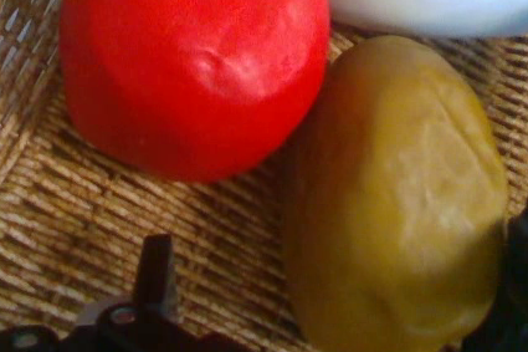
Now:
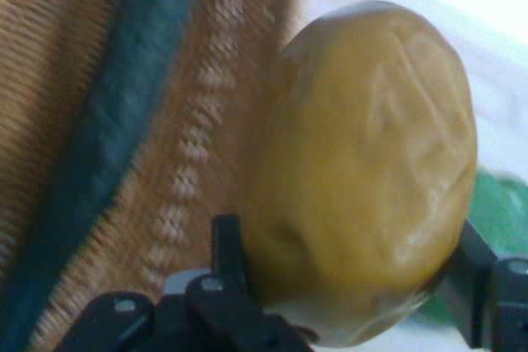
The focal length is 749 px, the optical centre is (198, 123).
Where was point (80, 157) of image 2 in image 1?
out of view
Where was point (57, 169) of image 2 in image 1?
out of view
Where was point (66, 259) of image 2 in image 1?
out of view
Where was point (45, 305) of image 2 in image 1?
out of view
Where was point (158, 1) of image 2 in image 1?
out of view
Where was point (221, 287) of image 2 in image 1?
on the gripper
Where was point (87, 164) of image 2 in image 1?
out of view
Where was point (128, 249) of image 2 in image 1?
out of view
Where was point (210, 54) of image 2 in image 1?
out of view
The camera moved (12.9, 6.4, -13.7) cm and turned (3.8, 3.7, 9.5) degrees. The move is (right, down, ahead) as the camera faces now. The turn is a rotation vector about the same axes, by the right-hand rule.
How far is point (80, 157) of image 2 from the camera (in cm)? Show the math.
Match in image 1: out of view, so can't triangulate
Depth by eye ~ 32.6 cm
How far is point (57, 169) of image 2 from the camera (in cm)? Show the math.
Match in image 1: out of view, so can't triangulate
Depth by eye ~ 33.0 cm
